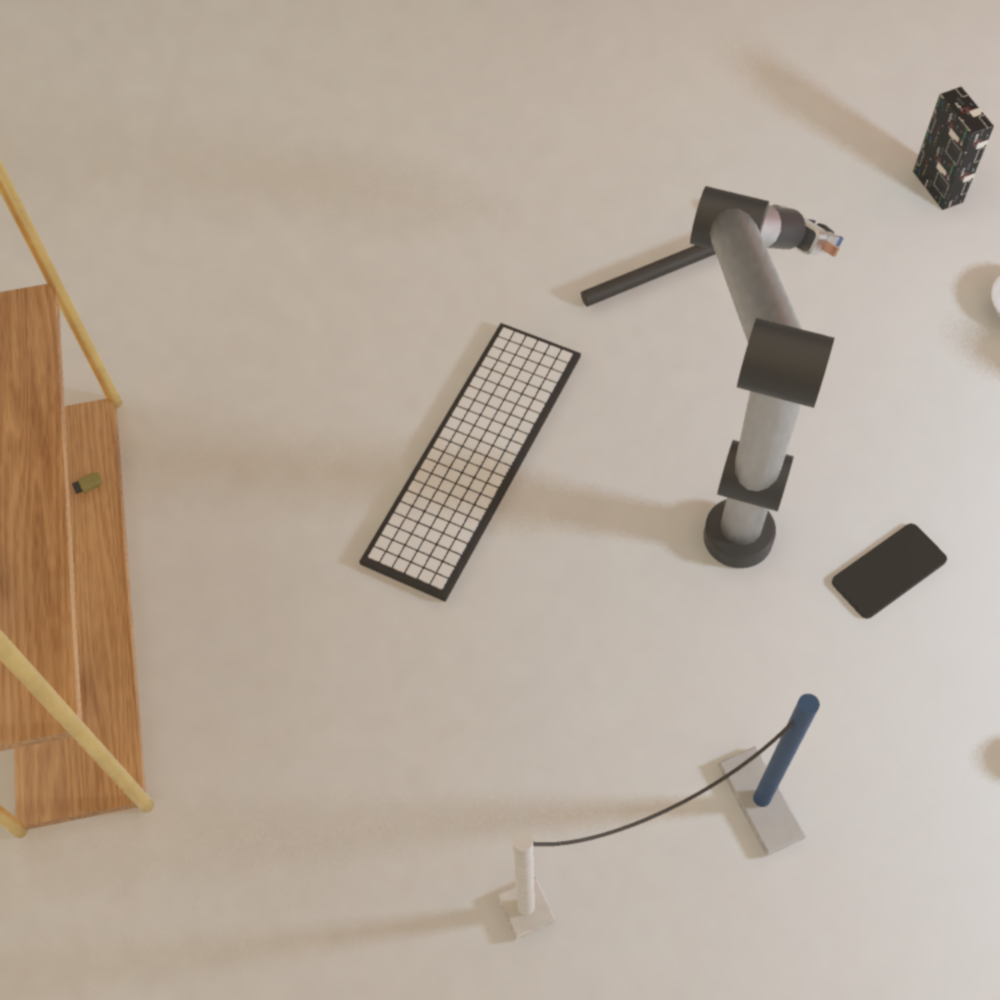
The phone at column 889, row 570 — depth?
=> about 1.79m
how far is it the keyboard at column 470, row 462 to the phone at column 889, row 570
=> about 0.58m
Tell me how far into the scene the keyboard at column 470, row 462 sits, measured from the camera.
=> about 1.88m
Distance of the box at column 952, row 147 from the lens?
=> about 2.00m
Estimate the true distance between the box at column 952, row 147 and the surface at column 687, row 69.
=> about 0.48m
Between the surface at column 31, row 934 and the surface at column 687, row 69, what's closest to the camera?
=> the surface at column 31, row 934
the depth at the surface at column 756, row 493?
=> about 1.64m
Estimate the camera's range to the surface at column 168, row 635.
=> about 1.78m
